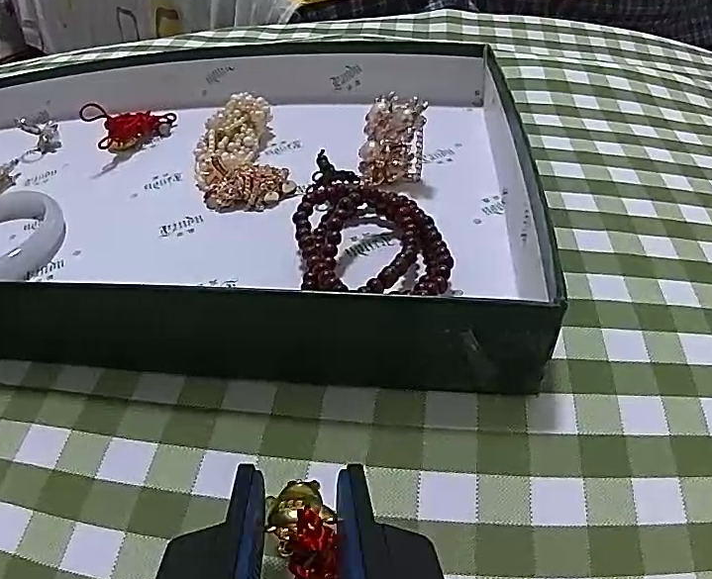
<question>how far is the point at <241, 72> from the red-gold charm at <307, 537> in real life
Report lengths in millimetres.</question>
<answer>276 mm</answer>
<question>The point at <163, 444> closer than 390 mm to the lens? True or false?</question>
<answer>true</answer>
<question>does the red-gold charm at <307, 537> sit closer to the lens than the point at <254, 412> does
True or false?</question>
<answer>true</answer>
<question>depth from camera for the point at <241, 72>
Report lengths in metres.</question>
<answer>0.325 m</answer>
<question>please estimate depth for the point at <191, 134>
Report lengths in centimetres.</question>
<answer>30.8 cm</answer>
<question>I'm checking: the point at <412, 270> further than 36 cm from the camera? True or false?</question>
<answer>false</answer>
